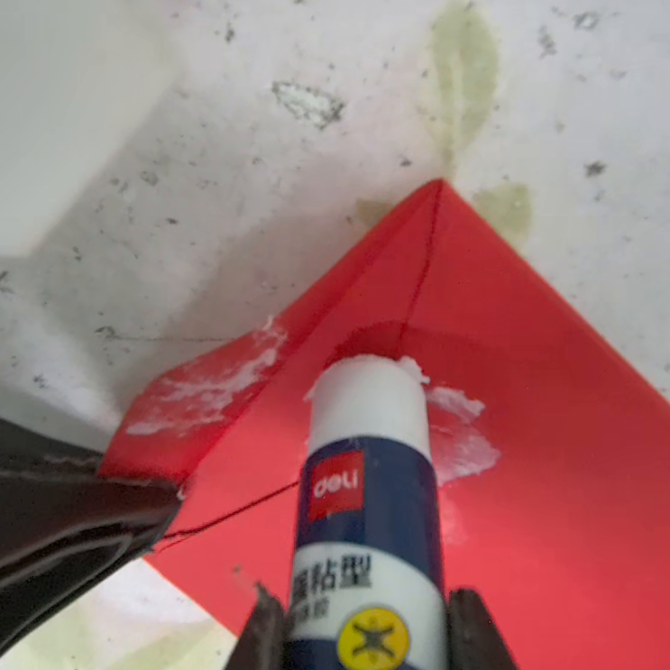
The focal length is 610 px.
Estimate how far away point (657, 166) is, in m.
0.116
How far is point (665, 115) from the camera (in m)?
0.114
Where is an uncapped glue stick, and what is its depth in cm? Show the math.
Position in the image: (368, 505)
Edges: (289, 595), (445, 595)
Size in the image = 445 - 289 = 156 px
Physical size ~ 2.3 cm
Depth = focal length * physical size / size in the image = 610 * 2.3 / 156 = 9.0 cm
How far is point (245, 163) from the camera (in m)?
0.127
